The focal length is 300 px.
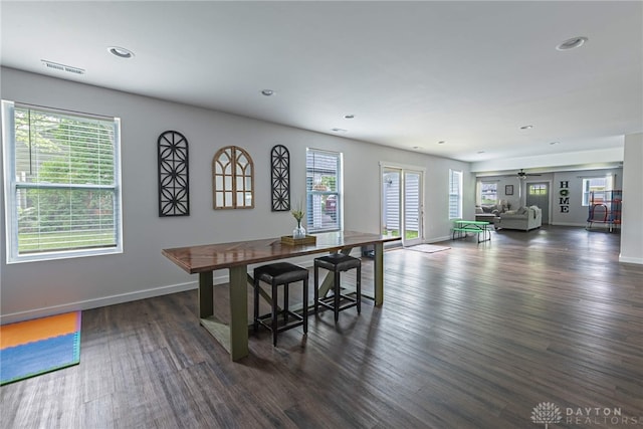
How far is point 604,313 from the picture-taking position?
3080 millimetres

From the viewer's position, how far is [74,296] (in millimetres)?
3240

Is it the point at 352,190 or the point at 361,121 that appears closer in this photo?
the point at 361,121

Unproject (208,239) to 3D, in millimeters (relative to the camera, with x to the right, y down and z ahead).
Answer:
(-1582, 351, 4164)

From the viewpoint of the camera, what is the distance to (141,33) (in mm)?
2229

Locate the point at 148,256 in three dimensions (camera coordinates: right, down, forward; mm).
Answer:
(-2148, 523, 3688)

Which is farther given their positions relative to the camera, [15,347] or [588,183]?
[588,183]

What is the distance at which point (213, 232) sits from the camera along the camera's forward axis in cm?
420

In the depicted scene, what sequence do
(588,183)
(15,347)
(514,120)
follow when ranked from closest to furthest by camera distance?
(15,347) → (514,120) → (588,183)

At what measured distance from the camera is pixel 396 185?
7277 mm

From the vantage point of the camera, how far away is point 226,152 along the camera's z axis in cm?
428

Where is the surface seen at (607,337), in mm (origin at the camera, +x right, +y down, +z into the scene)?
(2475, 1061, 2576)

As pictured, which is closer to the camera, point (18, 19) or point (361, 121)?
point (18, 19)

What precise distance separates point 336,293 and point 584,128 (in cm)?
541

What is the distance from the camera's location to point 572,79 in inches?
122

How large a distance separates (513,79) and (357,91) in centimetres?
163

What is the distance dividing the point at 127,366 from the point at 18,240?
198cm

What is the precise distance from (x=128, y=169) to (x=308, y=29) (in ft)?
8.79

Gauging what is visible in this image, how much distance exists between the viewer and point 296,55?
2.59 m

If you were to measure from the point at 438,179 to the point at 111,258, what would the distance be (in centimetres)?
781

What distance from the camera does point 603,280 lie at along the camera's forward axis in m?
4.32

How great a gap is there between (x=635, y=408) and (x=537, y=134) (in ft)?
17.3

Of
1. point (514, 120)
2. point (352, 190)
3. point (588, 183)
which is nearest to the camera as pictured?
point (514, 120)
